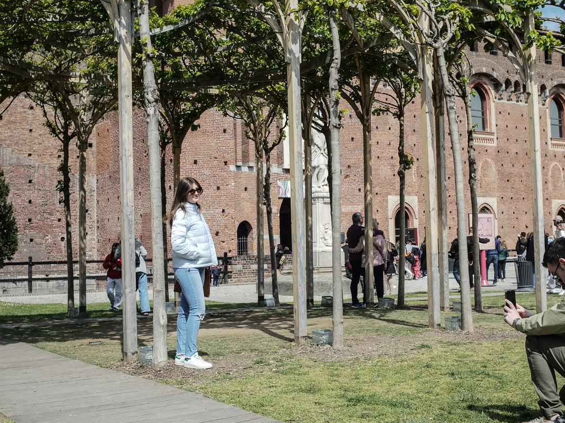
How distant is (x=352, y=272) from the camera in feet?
45.2

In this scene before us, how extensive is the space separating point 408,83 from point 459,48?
6.03ft

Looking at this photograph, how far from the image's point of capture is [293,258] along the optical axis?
7.85m

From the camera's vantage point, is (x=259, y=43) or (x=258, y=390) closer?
(x=258, y=390)

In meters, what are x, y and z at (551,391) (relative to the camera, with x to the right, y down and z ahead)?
(1.54, 1.03, 3.98)

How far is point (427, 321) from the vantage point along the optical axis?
10.1m

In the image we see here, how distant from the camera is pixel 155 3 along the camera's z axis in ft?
97.5

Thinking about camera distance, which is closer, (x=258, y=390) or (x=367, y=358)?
(x=258, y=390)

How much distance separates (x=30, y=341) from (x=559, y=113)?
1477 inches

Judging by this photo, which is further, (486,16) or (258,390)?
(486,16)

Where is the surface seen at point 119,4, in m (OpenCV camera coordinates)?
(-1.62, -2.05, 6.99)

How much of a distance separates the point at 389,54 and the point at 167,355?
691cm

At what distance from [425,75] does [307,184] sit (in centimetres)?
360

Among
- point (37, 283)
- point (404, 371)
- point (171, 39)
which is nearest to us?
point (404, 371)

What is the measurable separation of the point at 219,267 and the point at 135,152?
6.72 metres

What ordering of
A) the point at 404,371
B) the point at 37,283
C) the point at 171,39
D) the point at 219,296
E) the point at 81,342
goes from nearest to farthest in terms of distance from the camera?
the point at 404,371 < the point at 81,342 < the point at 171,39 < the point at 219,296 < the point at 37,283

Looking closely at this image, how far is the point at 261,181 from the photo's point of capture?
1629 cm

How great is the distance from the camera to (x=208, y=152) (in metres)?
28.2

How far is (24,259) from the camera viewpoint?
30.6m

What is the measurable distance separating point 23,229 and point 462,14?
1037 inches

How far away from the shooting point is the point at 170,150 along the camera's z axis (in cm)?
2808

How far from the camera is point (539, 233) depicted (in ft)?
30.8

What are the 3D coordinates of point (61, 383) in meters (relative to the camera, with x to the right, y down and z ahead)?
(-1.86, 1.45, 5.94)
